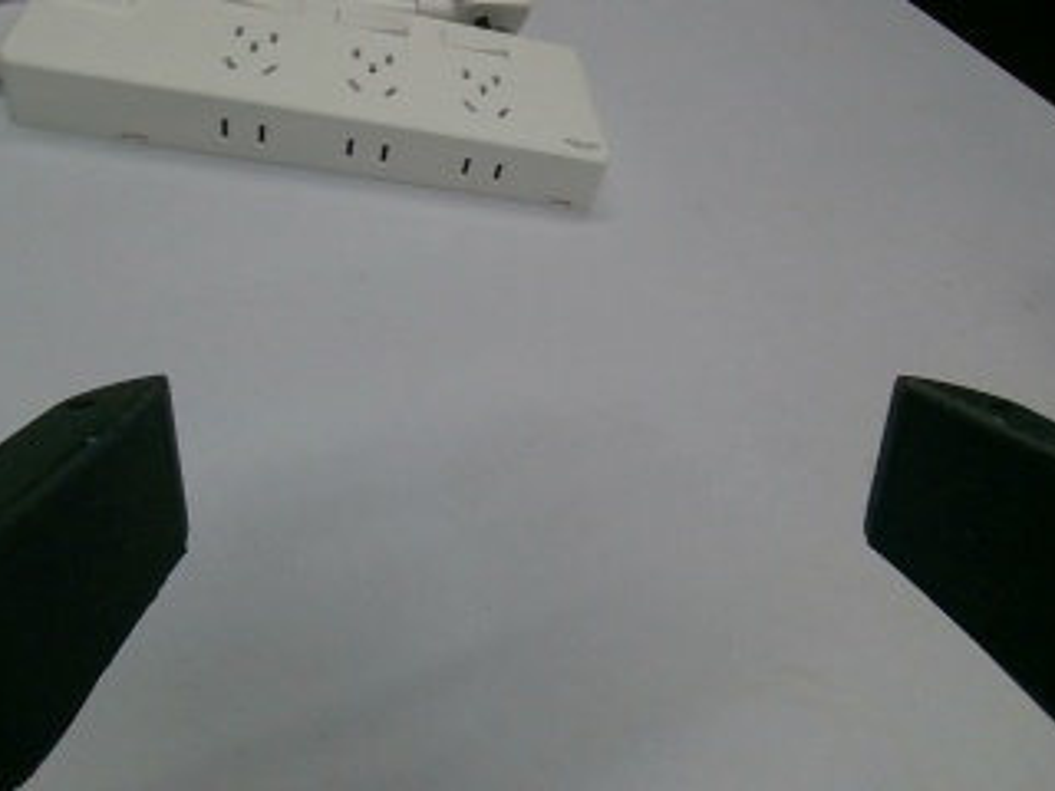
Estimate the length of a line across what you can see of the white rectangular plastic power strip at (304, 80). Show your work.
Physical size ≈ 20.9 cm
Edges: (7, 35), (597, 125)
Apparent size = √((597 - 7)² + (125 - 35)²) = 597 px
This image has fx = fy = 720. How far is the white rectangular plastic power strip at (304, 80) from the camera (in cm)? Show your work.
Depth = focal length × physical size / apparent size = 720 × 20.9 / 597 = 25.2 cm
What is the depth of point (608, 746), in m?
0.167
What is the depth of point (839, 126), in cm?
40.0
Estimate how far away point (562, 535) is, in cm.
19.8
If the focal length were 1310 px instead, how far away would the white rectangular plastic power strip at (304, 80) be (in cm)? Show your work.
Depth = focal length × physical size / apparent size = 1310 × 20.9 / 597 = 45.9 cm
